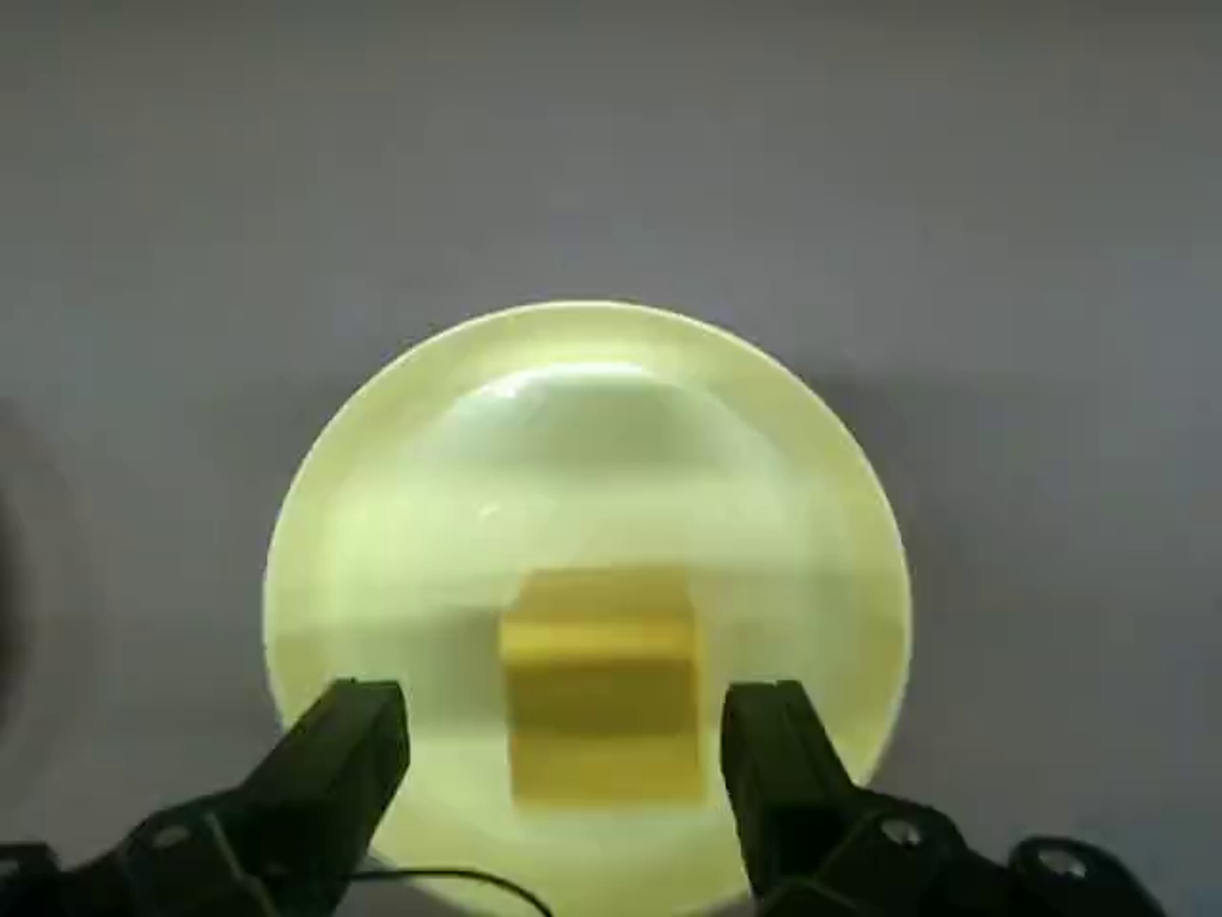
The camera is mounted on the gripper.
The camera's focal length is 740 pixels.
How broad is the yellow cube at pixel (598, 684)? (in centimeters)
About 4.7 centimeters.
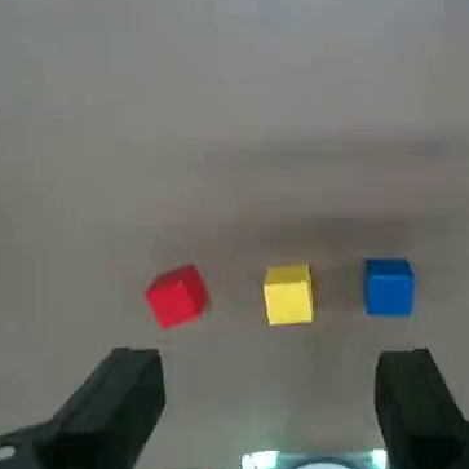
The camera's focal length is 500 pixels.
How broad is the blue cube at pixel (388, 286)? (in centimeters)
About 5.4 centimeters.
